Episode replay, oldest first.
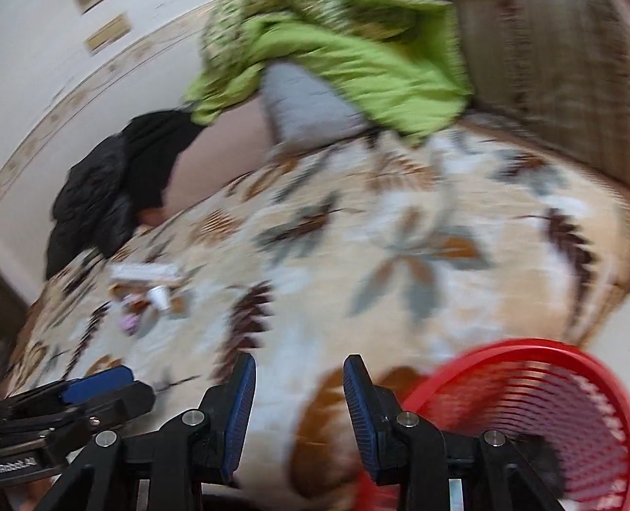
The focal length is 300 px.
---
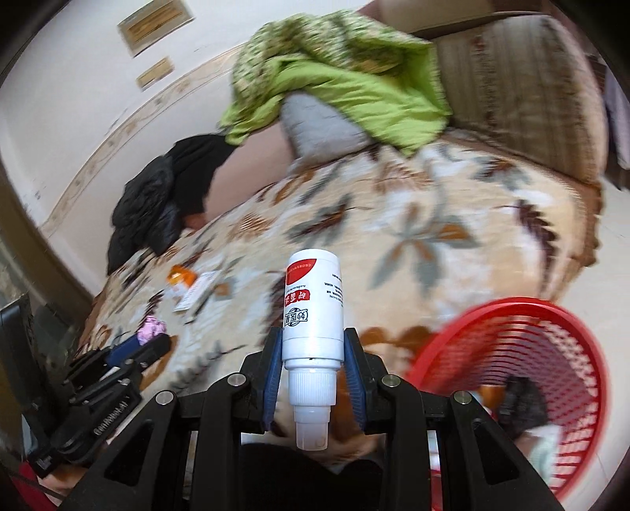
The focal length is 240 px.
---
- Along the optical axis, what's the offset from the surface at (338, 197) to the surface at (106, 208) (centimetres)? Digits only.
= 38.7
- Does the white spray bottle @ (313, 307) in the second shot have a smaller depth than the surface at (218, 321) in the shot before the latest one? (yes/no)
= yes
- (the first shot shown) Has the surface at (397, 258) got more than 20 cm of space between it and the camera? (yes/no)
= yes
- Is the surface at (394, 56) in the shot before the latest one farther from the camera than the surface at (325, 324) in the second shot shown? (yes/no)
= yes
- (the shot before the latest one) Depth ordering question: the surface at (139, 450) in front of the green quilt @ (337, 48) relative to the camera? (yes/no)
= yes
